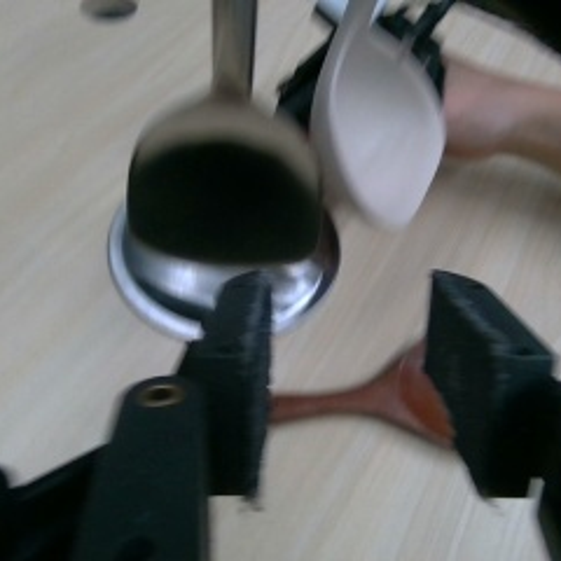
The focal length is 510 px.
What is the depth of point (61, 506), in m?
0.063
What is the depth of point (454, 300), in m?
0.091
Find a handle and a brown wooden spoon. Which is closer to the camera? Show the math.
Handle: pixel (227, 73), depth ≈ 21.2 cm
Brown wooden spoon: pixel (398, 398), depth ≈ 27.4 cm
Comparison: 21.2 < 27.4
Closer: handle
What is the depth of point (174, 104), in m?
0.398
